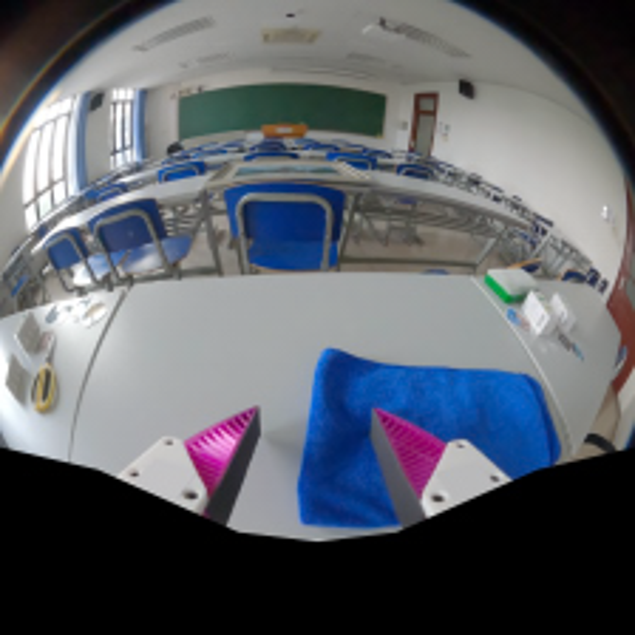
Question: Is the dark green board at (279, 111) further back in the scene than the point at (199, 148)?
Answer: Yes.

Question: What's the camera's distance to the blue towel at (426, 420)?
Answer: 19 cm.

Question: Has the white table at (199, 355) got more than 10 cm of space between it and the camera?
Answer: Yes.

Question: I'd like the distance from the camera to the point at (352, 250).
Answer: 202 cm.

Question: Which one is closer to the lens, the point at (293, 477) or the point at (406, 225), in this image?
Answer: The point at (293, 477).

